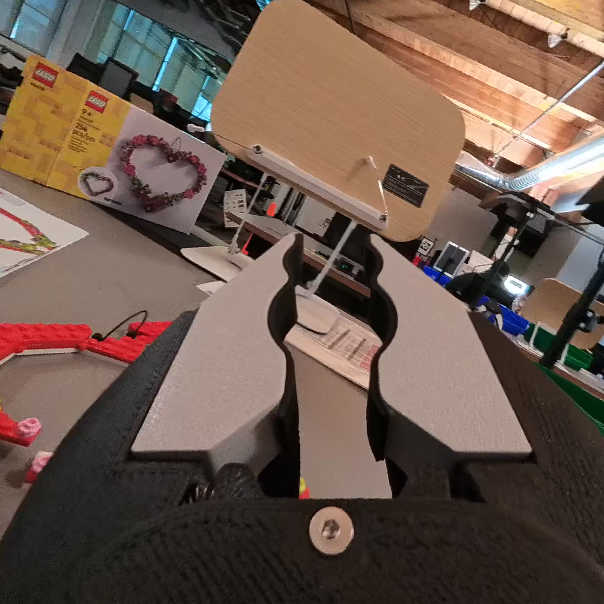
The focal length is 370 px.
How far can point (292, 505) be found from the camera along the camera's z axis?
56 millimetres

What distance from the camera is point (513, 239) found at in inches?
58.80

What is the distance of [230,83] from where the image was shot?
1.548ft

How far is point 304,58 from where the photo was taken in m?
0.48

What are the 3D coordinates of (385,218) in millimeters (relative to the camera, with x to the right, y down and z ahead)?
(122, -121, 504)

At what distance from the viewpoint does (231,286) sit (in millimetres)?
106

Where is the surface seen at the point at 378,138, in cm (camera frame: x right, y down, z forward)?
(11.5, -24.1, 51.3)

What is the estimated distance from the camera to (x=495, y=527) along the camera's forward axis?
0.167 feet

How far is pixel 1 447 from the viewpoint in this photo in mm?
176

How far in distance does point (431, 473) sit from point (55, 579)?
5.4 cm

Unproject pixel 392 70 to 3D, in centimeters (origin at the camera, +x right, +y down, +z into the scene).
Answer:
(13.8, -34.4, 50.8)

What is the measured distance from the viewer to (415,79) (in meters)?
0.51

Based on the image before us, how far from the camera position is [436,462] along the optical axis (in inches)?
2.58
